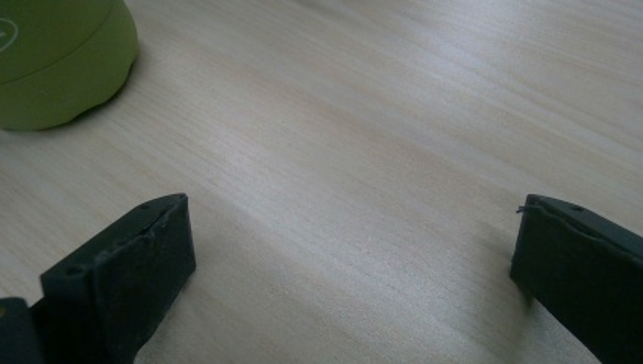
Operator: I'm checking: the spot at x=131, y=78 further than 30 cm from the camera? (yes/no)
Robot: no
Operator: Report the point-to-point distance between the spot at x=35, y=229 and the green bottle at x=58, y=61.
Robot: 5.2 cm
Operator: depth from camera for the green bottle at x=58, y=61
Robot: 9.7 cm
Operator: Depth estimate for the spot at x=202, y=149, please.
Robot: 11.6 cm
